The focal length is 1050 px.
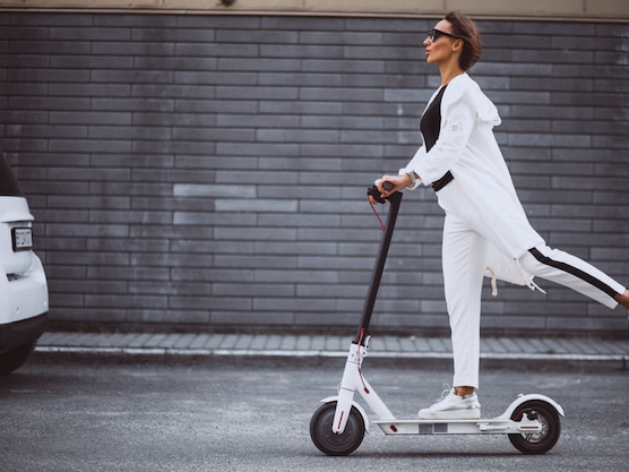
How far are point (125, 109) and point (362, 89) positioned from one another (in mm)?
2448

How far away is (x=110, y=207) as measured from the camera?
10.9 metres

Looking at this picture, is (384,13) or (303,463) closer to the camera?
(303,463)

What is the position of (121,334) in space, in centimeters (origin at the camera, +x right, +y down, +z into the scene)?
(-194, 99, 1062)

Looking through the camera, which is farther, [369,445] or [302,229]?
[302,229]

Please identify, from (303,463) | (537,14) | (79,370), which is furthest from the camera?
(537,14)

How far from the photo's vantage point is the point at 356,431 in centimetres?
548

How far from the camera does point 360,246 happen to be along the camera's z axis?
1078 cm

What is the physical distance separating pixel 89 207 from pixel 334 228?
2525 millimetres

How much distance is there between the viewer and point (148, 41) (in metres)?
10.8

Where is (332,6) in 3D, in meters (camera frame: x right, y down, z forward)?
(0.18, -2.35, 10.76)

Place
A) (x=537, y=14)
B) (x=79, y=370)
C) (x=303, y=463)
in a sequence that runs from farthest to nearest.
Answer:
(x=537, y=14) > (x=79, y=370) > (x=303, y=463)

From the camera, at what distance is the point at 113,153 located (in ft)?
35.6

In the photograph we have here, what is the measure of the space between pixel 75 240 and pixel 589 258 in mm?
5292

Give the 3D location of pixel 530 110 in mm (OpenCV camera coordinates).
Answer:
(2208, -1286, 10744)

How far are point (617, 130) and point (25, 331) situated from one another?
6.32 meters

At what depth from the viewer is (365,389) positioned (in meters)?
5.45

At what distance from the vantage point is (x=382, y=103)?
35.4 feet

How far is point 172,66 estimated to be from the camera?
10.8 m

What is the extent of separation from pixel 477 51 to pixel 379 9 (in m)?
5.32

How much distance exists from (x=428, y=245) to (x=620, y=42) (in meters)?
2.86

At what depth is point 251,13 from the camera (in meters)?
10.8

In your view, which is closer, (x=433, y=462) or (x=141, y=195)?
(x=433, y=462)
